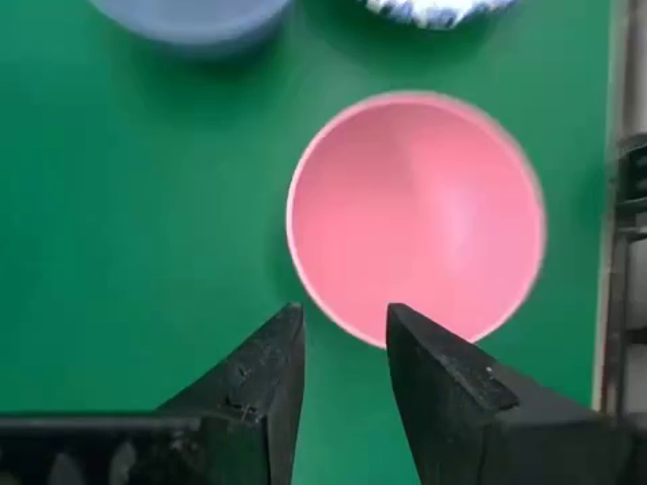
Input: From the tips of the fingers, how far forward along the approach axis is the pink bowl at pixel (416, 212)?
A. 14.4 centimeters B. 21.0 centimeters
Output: B. 21.0 centimeters
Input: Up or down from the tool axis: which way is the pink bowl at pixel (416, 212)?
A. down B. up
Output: A. down
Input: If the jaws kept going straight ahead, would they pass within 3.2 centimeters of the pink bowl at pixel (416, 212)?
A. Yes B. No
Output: B. No
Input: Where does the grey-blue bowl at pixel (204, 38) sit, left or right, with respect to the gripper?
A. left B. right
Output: A. left
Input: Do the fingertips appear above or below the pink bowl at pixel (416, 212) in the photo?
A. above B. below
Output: B. below
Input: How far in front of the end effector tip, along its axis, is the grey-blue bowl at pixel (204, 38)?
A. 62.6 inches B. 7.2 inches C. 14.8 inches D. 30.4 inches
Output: B. 7.2 inches
